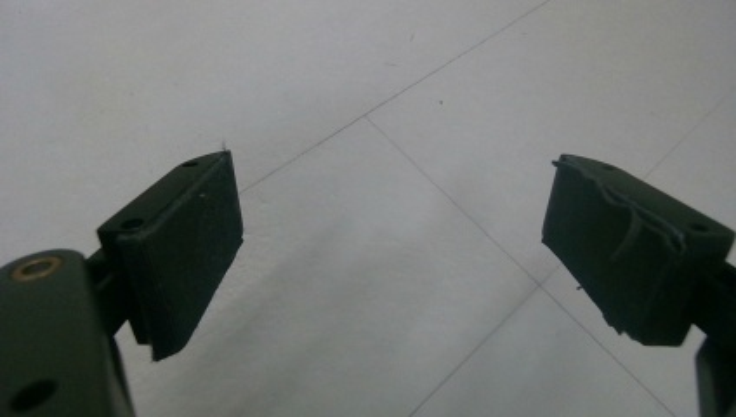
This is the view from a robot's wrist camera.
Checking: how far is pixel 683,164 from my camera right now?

15.1 centimetres.

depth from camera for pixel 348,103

15.8 centimetres.

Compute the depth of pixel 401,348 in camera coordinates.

11.8 centimetres.

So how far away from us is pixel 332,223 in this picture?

13.5 centimetres.

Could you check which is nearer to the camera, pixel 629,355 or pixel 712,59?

Pixel 629,355.

